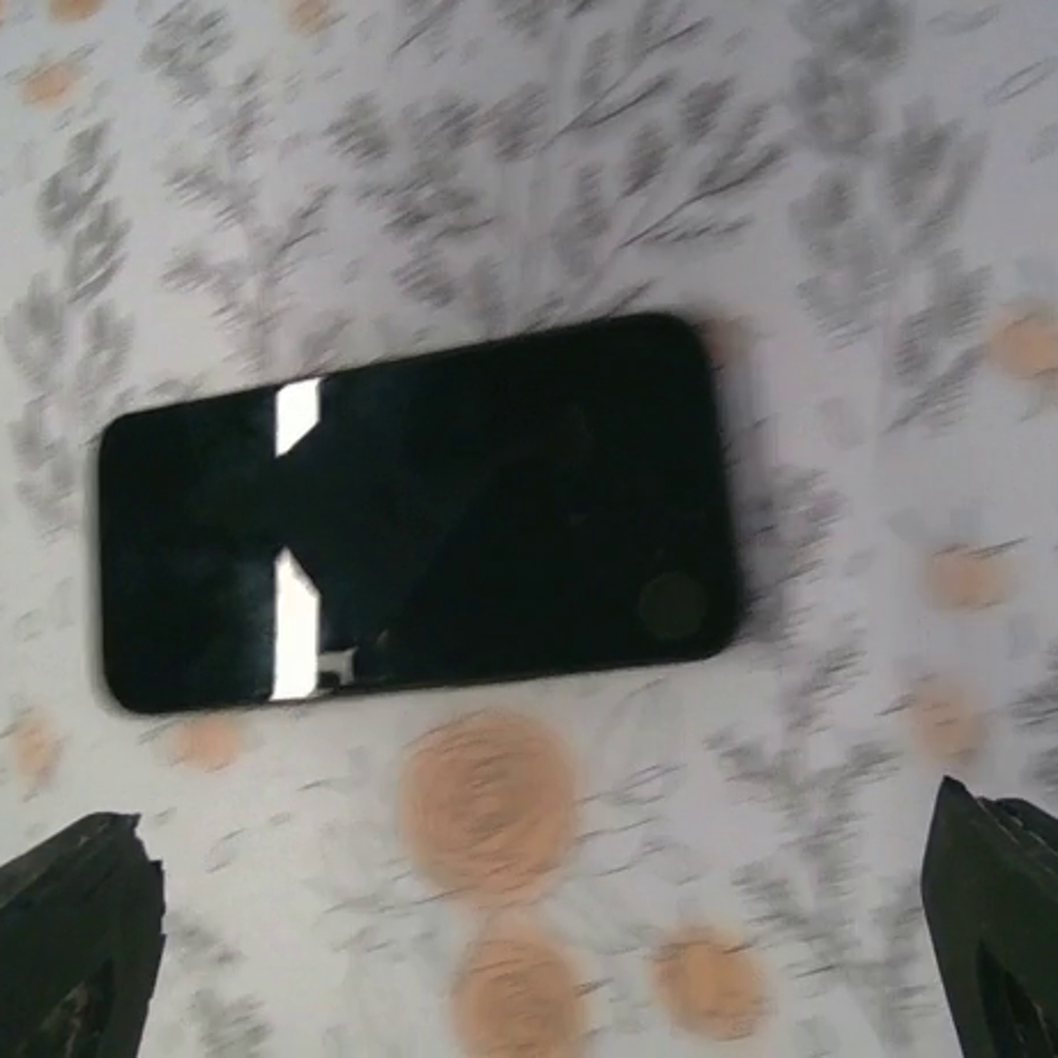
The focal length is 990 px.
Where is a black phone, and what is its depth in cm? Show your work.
Position in the image: (438, 518)
Endpoints: (393, 362), (428, 685)
Span in pixels = √((428 − 393)² + (685 − 362)²) = 325 px
Actual span ≈ 7.0 cm
Depth = focal length × actual span / span in pixels = 990 × 7.0 / 325 = 21.3 cm
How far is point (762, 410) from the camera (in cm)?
20.2
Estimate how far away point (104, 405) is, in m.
0.241
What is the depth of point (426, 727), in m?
0.211
